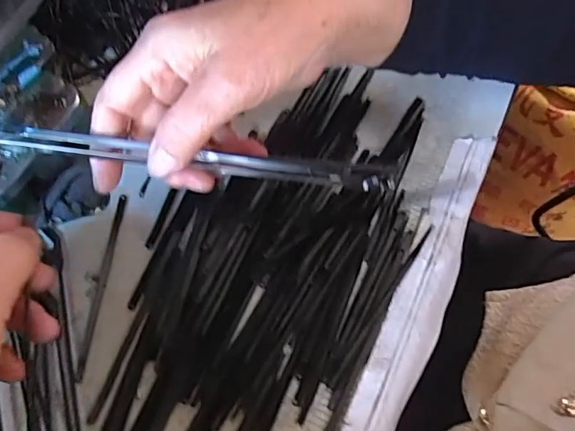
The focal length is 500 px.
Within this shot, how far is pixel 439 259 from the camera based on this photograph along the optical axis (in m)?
0.261

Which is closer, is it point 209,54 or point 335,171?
point 209,54

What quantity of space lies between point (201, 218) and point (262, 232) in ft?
0.112

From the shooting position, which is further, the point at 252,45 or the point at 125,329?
the point at 125,329

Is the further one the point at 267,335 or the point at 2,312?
the point at 267,335

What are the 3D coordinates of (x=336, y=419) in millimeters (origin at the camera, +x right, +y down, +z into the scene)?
(22, 91, 225)

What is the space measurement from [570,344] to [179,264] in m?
0.184

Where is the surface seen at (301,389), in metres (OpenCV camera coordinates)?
(0.006, 0.080, 0.232)

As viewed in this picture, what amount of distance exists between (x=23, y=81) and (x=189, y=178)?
0.126m

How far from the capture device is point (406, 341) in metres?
0.241

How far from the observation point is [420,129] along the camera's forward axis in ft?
0.991

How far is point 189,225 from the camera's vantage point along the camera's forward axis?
265 millimetres

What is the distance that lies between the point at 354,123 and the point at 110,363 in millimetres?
189

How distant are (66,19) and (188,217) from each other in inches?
6.71

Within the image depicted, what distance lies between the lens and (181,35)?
21.6 cm

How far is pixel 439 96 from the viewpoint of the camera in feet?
1.024

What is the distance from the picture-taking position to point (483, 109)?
12.11 inches

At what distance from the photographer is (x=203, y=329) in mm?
238

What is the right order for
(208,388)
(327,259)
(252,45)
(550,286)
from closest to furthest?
(252,45) < (208,388) < (327,259) < (550,286)

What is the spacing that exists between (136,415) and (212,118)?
137mm

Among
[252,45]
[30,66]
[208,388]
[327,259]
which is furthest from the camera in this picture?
[30,66]

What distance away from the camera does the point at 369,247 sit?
0.868ft

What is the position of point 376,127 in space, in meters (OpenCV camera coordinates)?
(0.053, -0.052, 0.303)
